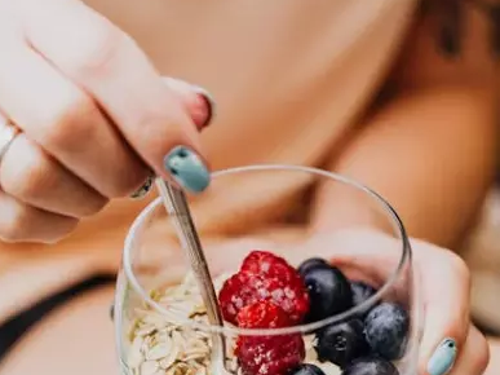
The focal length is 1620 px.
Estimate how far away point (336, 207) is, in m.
0.521
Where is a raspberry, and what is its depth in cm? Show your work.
Position in the image: (265, 291)
Opposite edges: (220, 294), (308, 295)
Size in pixels = sqrt((308 - 220)^2 + (295 - 294)^2) = 88 px
True size ≈ 2.5 cm
Distance = focal length * true size / size in pixels = 1620 * 2.5 / 88 = 46.0 cm
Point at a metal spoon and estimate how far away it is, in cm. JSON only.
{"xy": [203, 285], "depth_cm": 45.8}
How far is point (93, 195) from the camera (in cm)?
46.2
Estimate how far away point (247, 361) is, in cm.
42.9
